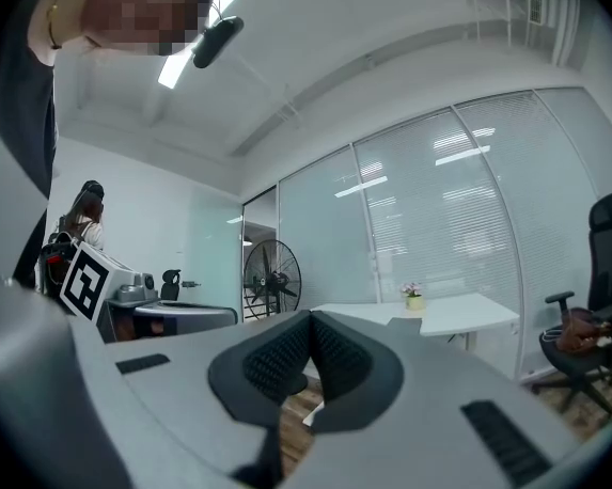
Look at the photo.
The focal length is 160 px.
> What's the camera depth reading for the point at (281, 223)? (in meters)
1.93
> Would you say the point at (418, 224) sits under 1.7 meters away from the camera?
yep
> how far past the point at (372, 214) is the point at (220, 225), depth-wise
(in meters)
0.95
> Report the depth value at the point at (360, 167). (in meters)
1.39
